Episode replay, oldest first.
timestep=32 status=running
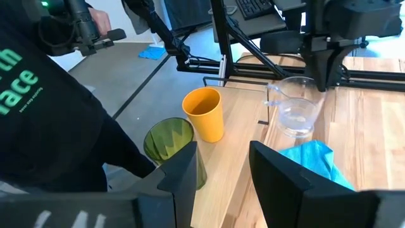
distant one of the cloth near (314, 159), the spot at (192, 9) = The spot at (192, 9).
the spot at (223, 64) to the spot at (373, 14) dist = 24.8 inches.
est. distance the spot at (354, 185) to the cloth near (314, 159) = 4.1 inches.
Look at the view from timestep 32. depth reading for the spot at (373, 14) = 9.5 inches.
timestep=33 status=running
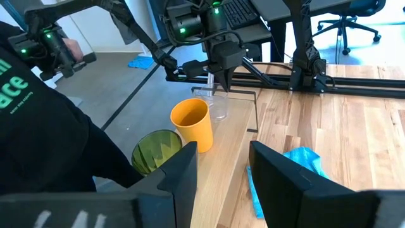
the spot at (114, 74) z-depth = 123.4 inches.
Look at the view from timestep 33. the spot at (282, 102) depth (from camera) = 30.7 inches.
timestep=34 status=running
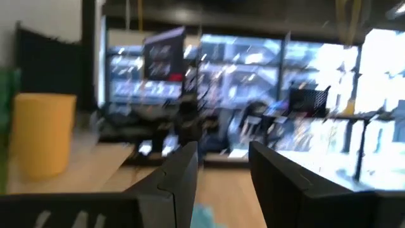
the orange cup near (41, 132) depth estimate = 11.5 inches.
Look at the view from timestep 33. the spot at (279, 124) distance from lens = 27.9 inches.
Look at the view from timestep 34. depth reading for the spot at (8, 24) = 100.5 inches.
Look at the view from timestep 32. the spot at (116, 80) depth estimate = 114.5 inches.
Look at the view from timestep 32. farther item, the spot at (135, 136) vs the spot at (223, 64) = The spot at (135, 136).
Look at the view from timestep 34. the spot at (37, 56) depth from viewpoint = 110.6 inches.
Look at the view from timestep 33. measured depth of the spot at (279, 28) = 40.5 inches.
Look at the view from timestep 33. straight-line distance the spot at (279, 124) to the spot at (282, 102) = 4.5 inches.
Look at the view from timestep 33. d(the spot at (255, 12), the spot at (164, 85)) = 66.5 inches.
